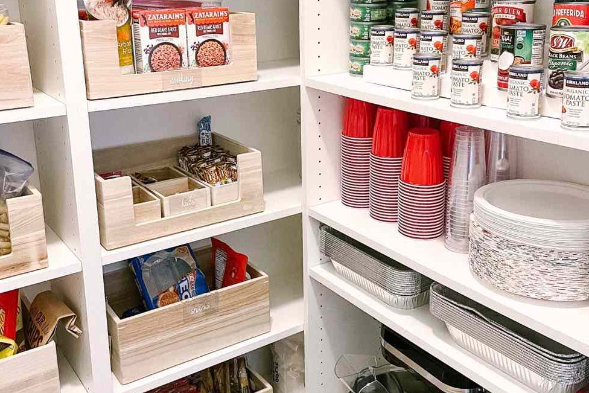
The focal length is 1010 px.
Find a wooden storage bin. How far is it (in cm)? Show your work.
Location: (168, 79)
Edges: (84, 68), (256, 57)
Span in pixels = sqrt((256 - 84)^2 + (68 - 57)^2) = 172 px
Physical span: about 34.6 cm
Distance from the camera = focal length * physical span / span in pixels = 1010 * 34.6 / 172 = 203.2 cm
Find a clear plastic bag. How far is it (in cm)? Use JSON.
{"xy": [288, 373], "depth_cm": 247.4}
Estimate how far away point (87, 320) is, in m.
2.049
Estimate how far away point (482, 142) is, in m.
2.018
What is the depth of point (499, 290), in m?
1.850
